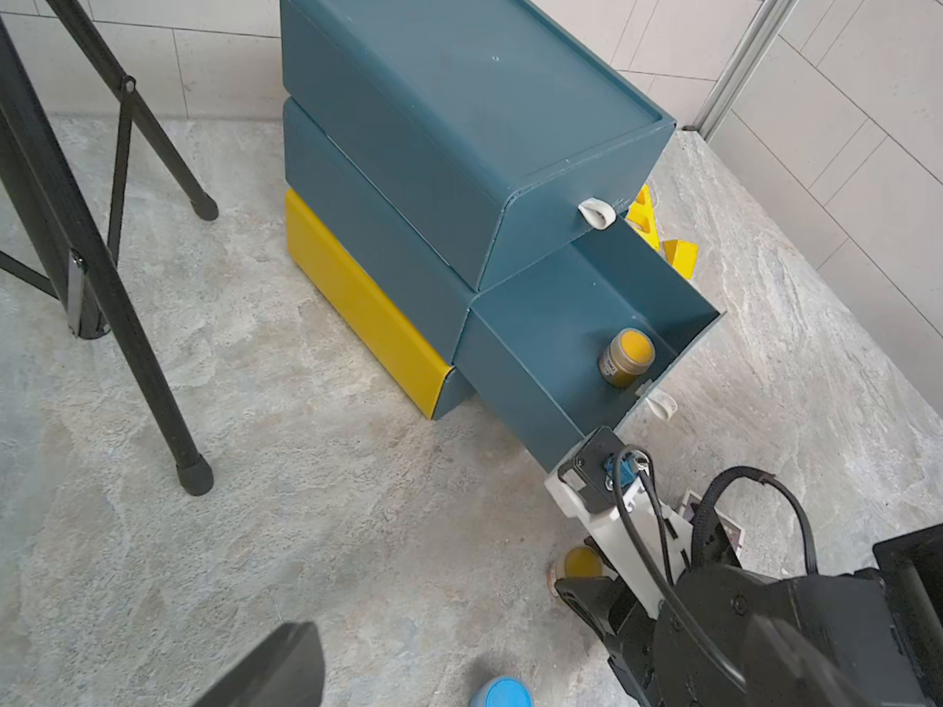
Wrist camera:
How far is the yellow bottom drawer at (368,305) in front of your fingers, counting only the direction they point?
About 12.1 in.
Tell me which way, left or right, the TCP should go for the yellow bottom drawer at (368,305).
Left.
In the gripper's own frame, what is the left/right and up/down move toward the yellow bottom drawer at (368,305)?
Left 5.1 in; down 2.8 in.
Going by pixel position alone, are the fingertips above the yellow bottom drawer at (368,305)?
No.
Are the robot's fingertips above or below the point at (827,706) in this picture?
Above.
